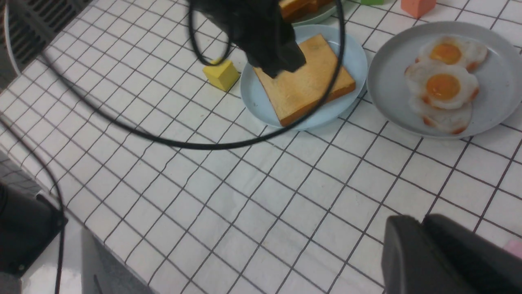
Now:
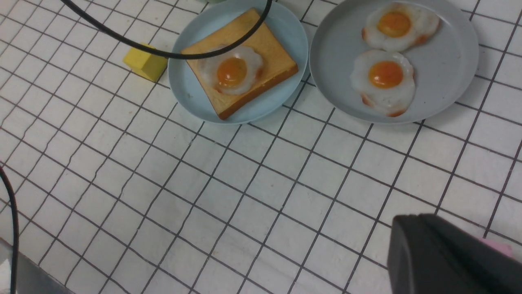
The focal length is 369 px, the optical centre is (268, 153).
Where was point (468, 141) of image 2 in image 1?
[513, 159]
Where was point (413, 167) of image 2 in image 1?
[459, 180]
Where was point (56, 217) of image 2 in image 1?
[125, 201]
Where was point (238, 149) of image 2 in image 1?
[294, 153]
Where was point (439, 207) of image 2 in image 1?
[483, 217]
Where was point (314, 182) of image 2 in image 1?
[363, 187]
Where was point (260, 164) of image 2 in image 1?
[313, 167]
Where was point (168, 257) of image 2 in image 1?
[222, 243]
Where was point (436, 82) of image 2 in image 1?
[486, 106]
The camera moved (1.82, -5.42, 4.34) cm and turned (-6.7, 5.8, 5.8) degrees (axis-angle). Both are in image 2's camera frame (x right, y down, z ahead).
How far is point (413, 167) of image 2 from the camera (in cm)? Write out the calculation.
Same point in image 1: (459, 180)
Lens distortion: small
With the camera's turn undone = (459, 180) rotated by (6.7, -5.8, -5.8) degrees = (414, 120)
Parallax in y = 120 − 167 = -47 px
Pixels from centre = 120 − 153 = -33 px
Depth = (focal length × move down − pixels from centre × move ahead) ÷ parallax = (369 × (-5.42) − (-33) × 4.34) ÷ (-47) = (-1999.98 − (-143.22)) ÷ (-47) = -1856.76 ÷ (-47) = 39.5 cm
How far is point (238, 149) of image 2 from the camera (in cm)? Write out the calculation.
Same point in image 1: (294, 153)
Lens distortion: small
With the camera's turn undone = (294, 153) rotated by (6.7, -5.8, -5.8) degrees = (254, 109)
Parallax in y = 109 − 149 = -40 px
Pixels from centre = 109 − 153 = -44 px
Depth = (focal length × move down − pixels from centre × move ahead) ÷ parallax = (369 × (-5.42) − (-44) × 4.34) ÷ (-40) = (-1999.98 − (-190.96)) ÷ (-40) = -1809.02 ÷ (-40) = 45.2 cm
